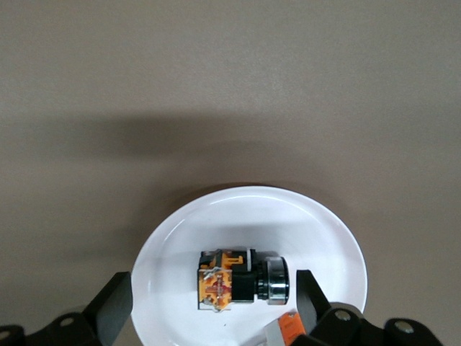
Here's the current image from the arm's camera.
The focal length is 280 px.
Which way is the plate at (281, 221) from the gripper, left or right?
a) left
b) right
b
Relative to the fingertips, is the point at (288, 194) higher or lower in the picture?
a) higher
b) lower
a
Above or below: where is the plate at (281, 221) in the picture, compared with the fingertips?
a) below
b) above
b
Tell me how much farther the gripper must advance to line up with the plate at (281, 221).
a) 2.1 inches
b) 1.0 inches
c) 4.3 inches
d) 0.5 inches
a
